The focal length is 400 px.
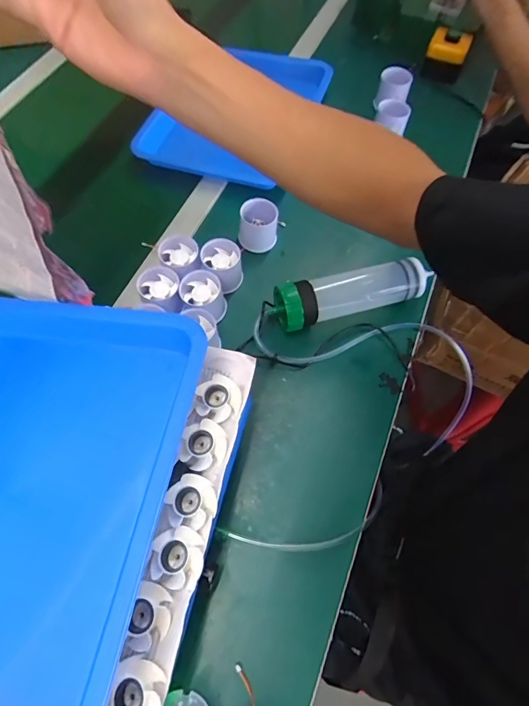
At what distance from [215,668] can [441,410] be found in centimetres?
91.4

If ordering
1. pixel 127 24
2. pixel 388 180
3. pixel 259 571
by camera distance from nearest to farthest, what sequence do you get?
pixel 127 24, pixel 388 180, pixel 259 571

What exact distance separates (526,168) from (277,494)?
0.722 metres

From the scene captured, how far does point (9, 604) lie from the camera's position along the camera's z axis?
342 millimetres

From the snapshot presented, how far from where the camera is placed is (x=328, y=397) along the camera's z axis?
50.7 centimetres

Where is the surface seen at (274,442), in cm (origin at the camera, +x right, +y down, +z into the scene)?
(1.2, 10.4, 46.6)

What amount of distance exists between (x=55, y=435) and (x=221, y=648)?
0.263 m

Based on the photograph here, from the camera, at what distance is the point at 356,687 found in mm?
498

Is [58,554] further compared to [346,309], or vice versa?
[346,309]

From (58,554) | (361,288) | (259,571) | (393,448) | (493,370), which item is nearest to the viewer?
(58,554)

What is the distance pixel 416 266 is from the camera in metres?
0.523

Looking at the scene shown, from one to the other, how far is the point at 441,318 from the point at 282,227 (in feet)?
1.077

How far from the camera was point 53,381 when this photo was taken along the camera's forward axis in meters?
0.414

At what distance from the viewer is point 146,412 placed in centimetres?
43.1

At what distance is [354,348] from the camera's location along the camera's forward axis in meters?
0.516

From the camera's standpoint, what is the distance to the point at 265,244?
22.90 inches

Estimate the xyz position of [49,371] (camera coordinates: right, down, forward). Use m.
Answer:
(-0.219, 0.019, 0.411)

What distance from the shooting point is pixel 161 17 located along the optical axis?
25.1 cm

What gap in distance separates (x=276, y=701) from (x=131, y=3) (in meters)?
0.557

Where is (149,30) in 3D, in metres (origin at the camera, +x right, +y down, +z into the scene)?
(-0.072, -0.202, 0.253)

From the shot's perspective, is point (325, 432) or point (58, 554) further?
point (325, 432)

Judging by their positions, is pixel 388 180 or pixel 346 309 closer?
pixel 388 180

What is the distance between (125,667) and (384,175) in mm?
435
